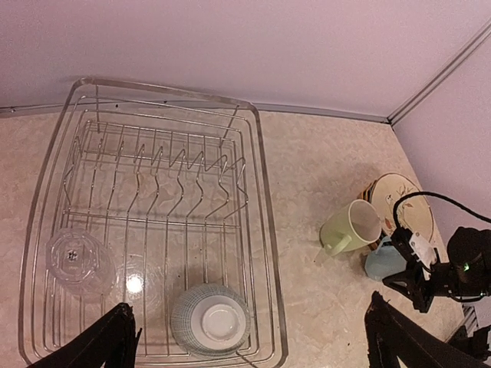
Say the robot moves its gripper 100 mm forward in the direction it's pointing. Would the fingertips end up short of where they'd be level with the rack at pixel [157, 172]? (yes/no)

yes

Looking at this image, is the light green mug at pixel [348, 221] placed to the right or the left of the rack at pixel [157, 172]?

right

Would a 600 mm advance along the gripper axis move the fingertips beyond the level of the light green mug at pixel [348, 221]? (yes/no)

yes

